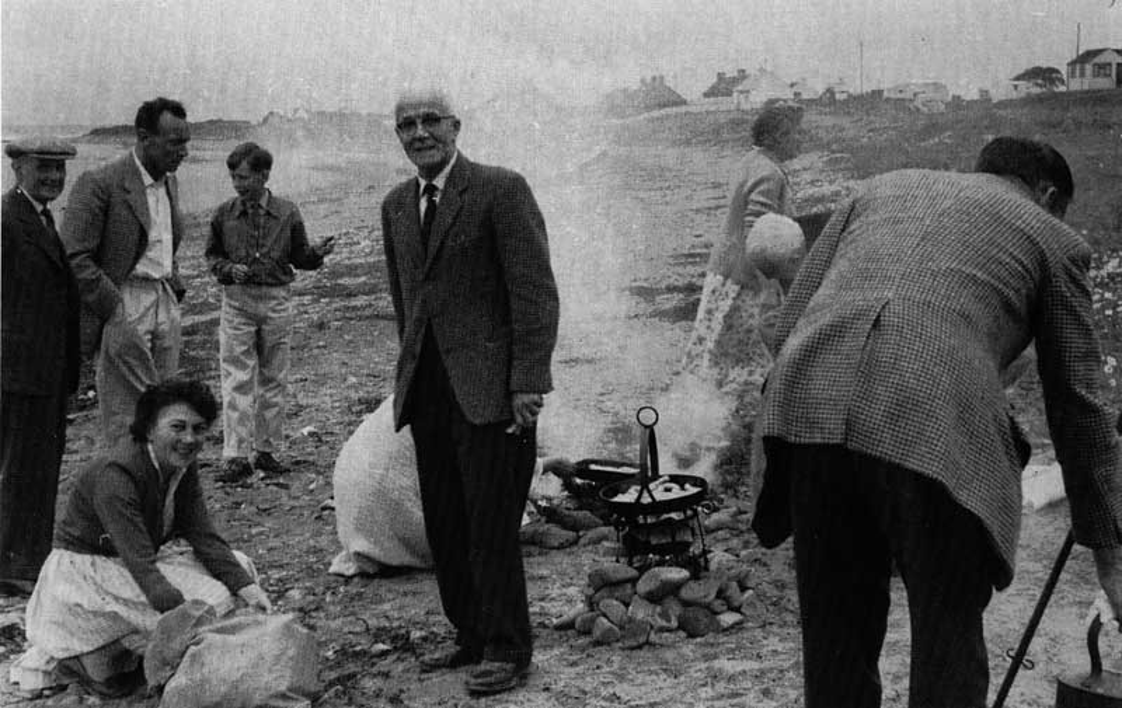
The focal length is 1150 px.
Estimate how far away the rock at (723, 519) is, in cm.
579.3
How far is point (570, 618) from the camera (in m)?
4.641
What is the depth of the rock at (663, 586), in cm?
462.5
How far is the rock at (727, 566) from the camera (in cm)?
509.8
